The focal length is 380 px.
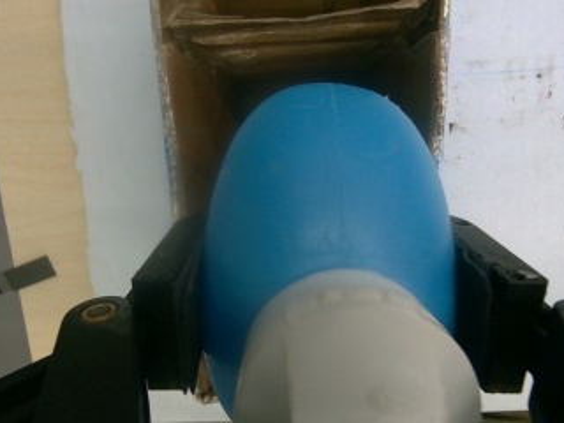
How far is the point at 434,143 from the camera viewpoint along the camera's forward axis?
0.467 ft

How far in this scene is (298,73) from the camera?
0.781 feet

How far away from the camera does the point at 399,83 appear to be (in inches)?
7.10

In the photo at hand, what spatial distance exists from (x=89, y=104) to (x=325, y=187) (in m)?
0.30

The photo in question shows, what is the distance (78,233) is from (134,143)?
10.1cm

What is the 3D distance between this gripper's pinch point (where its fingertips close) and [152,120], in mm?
242

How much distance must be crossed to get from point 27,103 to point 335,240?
35.2 cm

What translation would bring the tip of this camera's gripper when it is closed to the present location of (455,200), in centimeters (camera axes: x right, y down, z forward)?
(13.3, -1.7, 20.1)

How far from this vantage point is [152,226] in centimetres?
32.7

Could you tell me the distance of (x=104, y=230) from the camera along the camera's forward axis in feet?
1.08

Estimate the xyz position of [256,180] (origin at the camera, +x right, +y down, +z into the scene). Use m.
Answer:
(-0.005, -0.006, 0.077)

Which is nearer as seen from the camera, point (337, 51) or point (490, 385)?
point (490, 385)

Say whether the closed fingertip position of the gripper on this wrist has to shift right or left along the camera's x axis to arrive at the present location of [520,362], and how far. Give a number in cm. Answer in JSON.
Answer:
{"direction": "right", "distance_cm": 3.7}

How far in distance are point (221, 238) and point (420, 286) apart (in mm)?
40

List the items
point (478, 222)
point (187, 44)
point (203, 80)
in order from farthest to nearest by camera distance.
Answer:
point (478, 222)
point (203, 80)
point (187, 44)

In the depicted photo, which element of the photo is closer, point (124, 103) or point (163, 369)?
point (163, 369)

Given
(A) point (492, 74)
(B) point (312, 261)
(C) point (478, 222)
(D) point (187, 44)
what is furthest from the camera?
(C) point (478, 222)

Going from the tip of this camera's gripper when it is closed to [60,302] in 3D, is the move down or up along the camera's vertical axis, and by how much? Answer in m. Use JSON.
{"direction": "down", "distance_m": 0.077}

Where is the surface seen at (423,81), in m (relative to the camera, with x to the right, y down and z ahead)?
(0.055, -0.050, 0.148)

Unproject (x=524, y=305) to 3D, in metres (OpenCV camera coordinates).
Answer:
(0.046, 0.018, 0.072)

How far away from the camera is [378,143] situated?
79mm

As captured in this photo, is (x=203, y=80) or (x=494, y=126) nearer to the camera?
(x=203, y=80)

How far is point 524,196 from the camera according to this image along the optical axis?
0.31 m

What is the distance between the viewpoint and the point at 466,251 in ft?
0.28

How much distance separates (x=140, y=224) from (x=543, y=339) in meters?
0.31

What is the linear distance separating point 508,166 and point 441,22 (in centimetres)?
21.9

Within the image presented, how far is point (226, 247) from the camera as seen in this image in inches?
3.02
